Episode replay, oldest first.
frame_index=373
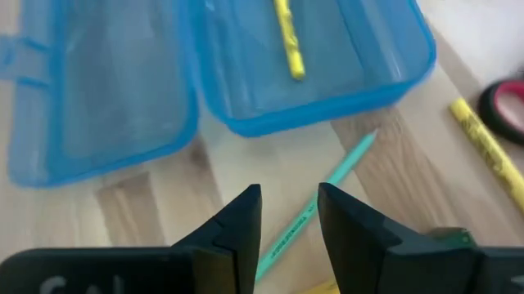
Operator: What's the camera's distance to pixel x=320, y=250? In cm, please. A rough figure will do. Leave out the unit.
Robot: 16
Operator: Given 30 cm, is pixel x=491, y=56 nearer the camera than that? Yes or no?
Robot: yes
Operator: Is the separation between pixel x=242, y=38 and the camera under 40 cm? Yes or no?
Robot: yes
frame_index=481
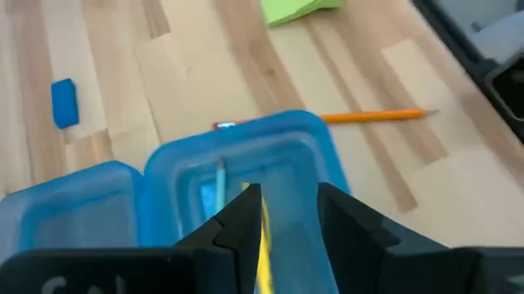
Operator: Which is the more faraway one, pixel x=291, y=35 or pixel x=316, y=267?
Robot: pixel x=291, y=35
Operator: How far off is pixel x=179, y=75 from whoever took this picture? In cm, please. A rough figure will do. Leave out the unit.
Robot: 26
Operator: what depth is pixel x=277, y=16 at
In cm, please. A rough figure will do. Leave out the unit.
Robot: 26
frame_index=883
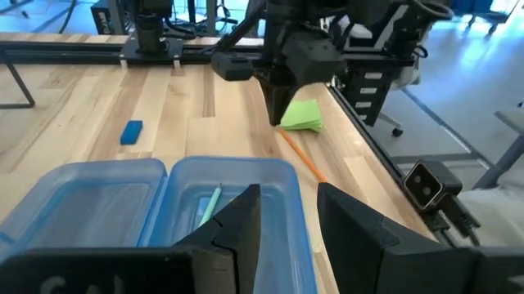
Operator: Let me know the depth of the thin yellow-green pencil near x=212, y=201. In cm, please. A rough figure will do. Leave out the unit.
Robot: 30
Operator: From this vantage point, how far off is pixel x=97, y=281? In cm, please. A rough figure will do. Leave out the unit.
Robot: 4
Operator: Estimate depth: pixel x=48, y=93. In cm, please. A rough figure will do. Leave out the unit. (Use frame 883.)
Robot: 45
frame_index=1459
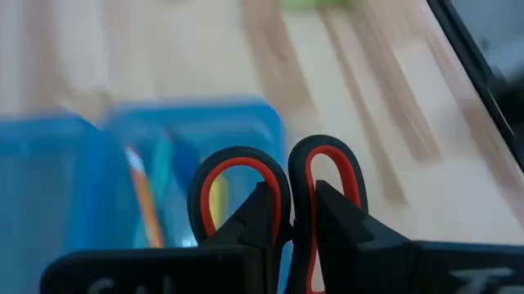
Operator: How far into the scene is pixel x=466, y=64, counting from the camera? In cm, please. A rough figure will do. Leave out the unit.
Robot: 23
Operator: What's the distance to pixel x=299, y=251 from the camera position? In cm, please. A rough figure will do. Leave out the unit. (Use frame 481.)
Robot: 20
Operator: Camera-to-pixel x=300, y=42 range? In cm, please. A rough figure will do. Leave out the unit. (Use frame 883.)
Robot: 29
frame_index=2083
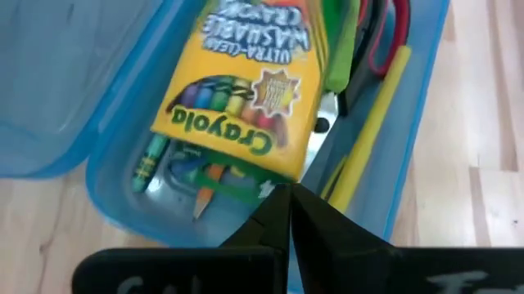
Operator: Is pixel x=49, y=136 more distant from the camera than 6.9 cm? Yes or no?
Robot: yes
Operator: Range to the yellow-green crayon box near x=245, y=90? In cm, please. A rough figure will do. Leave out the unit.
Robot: 11
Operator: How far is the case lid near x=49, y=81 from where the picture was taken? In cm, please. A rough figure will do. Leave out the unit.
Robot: 15
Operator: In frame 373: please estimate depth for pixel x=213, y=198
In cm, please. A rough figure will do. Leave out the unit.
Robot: 18
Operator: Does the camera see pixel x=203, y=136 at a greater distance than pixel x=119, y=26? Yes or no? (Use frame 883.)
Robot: no
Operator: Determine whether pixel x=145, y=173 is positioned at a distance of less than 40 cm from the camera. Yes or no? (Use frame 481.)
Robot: yes
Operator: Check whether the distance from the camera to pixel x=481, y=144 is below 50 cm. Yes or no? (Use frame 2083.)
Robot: yes
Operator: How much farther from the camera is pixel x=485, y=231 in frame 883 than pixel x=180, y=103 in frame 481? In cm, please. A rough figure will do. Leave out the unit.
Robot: 27
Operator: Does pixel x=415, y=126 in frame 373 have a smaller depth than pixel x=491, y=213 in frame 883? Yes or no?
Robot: yes
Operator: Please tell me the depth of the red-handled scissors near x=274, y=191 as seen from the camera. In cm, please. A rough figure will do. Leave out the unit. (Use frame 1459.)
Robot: 9
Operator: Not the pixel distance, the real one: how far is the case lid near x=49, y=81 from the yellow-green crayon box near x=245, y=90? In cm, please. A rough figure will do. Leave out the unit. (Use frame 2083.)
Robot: 12
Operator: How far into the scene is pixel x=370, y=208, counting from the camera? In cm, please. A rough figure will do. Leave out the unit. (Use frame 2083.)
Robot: 17
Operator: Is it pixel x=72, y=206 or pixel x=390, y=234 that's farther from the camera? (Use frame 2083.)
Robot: pixel x=390, y=234
